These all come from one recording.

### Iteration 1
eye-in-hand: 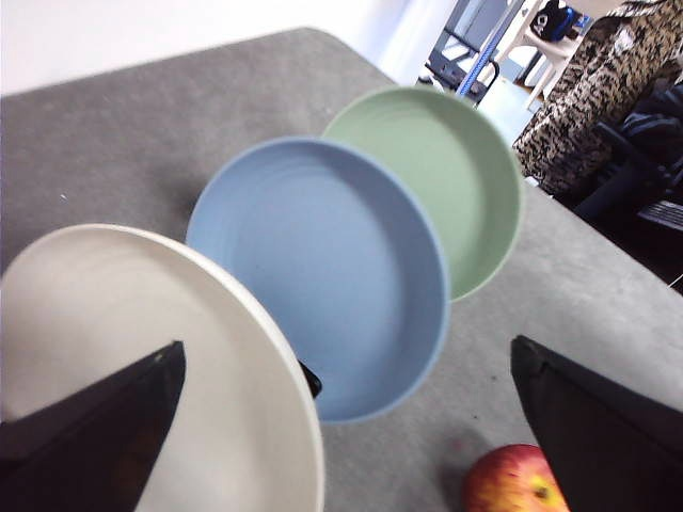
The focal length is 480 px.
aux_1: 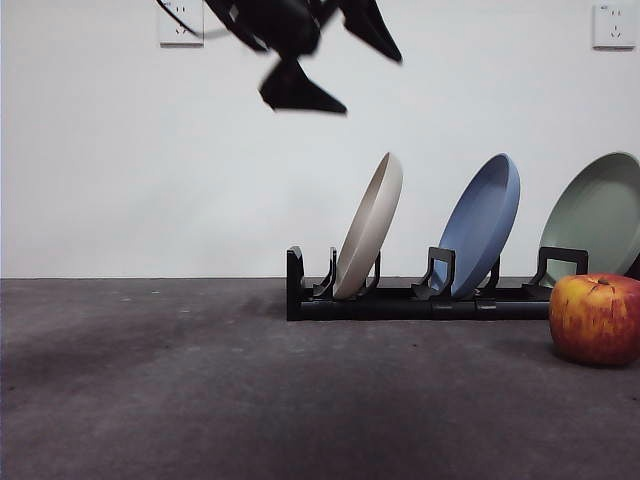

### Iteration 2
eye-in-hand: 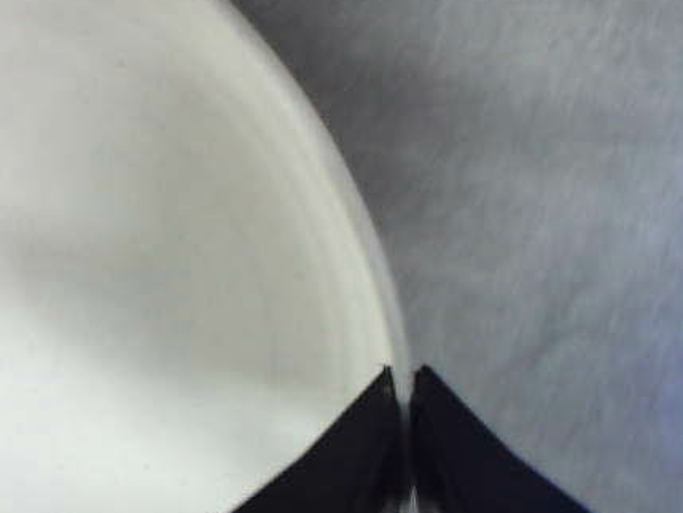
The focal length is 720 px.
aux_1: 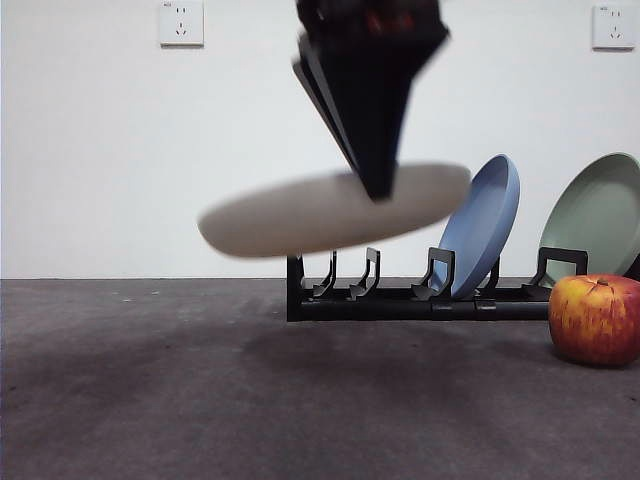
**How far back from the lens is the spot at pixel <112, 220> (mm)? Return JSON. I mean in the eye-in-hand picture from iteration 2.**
{"answer_mm": 170}

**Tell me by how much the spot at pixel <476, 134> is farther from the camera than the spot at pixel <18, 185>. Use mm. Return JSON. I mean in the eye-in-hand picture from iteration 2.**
{"answer_mm": 72}

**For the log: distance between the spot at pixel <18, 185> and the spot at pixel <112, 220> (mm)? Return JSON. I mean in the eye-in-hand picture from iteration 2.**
{"answer_mm": 24}

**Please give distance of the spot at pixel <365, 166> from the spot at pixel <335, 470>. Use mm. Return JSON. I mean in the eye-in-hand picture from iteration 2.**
{"answer_mm": 178}

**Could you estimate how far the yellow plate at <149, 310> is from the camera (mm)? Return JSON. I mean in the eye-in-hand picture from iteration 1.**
{"answer_mm": 254}

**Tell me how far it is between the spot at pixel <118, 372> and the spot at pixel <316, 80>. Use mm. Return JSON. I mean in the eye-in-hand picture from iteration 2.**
{"answer_mm": 129}

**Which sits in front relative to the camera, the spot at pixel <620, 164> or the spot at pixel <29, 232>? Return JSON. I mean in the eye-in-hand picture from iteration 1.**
{"answer": "spot at pixel <29, 232>"}

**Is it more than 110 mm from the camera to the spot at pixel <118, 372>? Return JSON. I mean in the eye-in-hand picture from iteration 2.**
{"answer": true}

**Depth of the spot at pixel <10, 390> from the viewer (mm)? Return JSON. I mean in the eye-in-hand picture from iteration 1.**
{"answer_mm": 266}

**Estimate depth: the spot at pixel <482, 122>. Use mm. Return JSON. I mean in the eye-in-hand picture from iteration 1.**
{"answer_mm": 399}

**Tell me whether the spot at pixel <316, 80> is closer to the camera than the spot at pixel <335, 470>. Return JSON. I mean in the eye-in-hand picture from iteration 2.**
{"answer": false}

